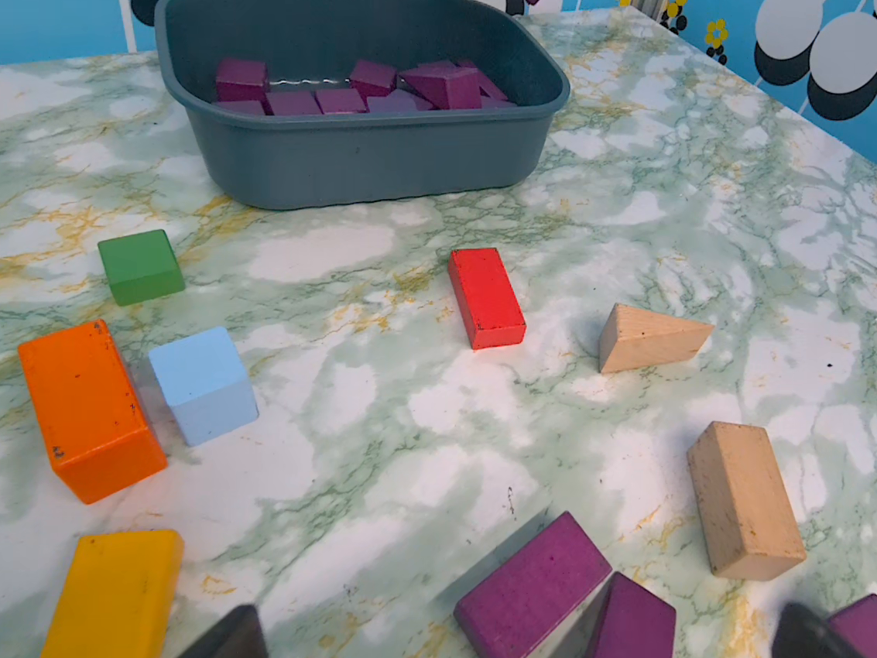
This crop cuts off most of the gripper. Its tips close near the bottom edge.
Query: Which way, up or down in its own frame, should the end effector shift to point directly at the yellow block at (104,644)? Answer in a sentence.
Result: For pointing at the yellow block at (104,644), the required vertical shift in the gripper's own frame is down.
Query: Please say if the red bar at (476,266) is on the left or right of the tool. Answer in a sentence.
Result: Compared with the jaws, the red bar at (476,266) is off to the left.
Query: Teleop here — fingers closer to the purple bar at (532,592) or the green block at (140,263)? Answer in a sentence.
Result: Measured against the purple bar at (532,592) and the green block at (140,263), the gripper tips sit closer to the purple bar.
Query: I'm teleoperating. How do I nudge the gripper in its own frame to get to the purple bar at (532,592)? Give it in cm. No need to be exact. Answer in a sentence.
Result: Using the gripper's own axes, the move from the fingertips to the purple bar at (532,592) is 1 centimetre to the right, 9 centimetres down and 8 centimetres forward.
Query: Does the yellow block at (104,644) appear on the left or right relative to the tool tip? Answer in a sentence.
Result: Compared with the jaws, the yellow block at (104,644) is off to the left.
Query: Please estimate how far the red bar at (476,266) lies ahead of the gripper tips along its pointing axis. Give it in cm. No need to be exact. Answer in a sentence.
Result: Along the gripper's pointing direction, the red bar at (476,266) lies ahead of the fingertips by 23 centimetres.
